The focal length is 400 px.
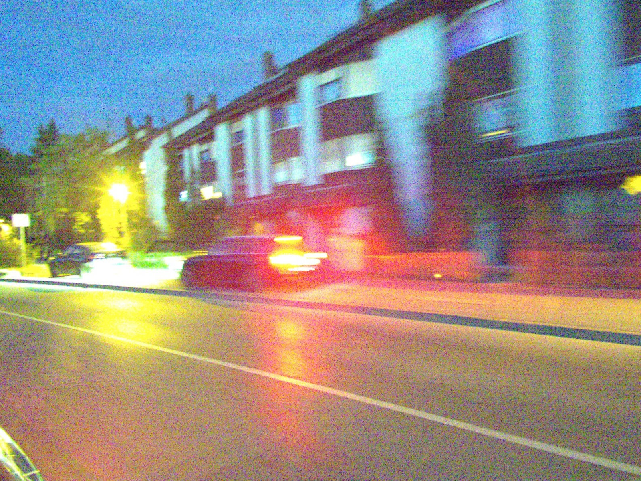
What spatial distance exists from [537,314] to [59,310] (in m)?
10.2

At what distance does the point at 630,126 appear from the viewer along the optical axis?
9243 millimetres

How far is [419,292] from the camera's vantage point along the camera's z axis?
30.2 feet

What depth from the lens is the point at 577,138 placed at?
9.90 m

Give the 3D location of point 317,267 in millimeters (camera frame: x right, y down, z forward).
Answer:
(-92, 675, 10467)

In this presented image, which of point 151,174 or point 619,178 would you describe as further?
point 151,174

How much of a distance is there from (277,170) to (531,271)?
47.4 feet

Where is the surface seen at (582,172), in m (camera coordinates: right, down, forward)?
(5.93, -1.49, 9.13)

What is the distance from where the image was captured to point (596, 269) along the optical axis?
321 inches

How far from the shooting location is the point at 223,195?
2418cm

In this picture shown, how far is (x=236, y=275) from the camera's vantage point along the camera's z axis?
1066 centimetres

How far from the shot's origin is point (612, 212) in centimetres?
1012

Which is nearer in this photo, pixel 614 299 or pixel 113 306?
pixel 614 299

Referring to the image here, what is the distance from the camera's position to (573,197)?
9.93 metres

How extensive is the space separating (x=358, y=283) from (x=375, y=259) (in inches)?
49.1

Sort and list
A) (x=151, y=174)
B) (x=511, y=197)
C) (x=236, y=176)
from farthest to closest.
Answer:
1. (x=151, y=174)
2. (x=236, y=176)
3. (x=511, y=197)

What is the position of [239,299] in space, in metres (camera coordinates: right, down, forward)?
(-2.02, 1.43, 9.93)

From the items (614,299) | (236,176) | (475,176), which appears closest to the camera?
(614,299)

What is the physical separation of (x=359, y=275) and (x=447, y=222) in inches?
126

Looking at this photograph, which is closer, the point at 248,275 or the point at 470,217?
the point at 470,217

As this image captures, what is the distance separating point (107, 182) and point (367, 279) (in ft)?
72.6

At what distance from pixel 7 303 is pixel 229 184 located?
1411cm

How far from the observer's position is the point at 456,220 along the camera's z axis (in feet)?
30.8
